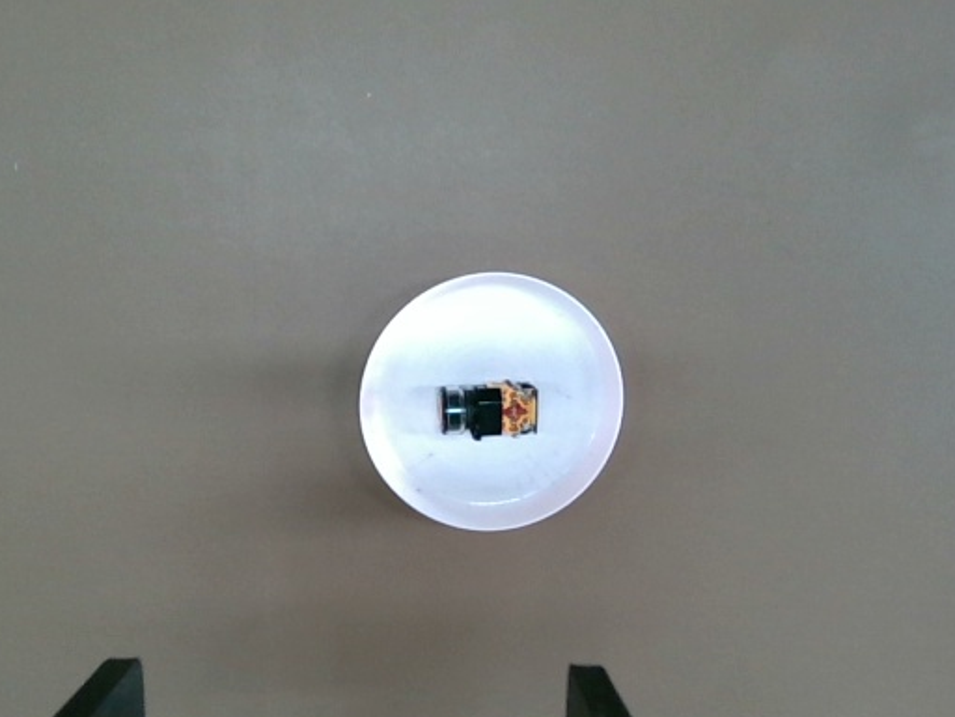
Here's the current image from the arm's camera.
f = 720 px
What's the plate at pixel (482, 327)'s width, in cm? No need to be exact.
18 cm
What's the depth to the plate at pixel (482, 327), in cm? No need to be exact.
51 cm
